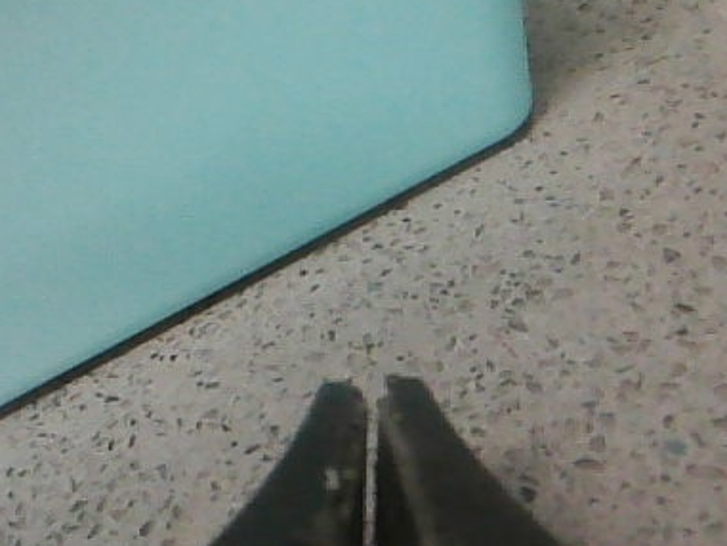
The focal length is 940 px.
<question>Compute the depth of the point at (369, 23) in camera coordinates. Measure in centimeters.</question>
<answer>17.4 centimeters from the camera.</answer>
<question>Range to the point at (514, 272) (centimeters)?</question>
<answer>The depth is 18.2 centimeters.</answer>
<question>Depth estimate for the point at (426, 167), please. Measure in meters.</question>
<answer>Depth: 0.202 meters.</answer>
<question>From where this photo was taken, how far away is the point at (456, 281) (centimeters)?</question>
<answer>Somewhere near 18.4 centimeters.</answer>
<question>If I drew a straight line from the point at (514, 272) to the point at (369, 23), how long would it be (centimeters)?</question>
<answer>It comes to 5.5 centimeters.</answer>
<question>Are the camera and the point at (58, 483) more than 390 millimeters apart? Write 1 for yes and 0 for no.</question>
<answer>0</answer>
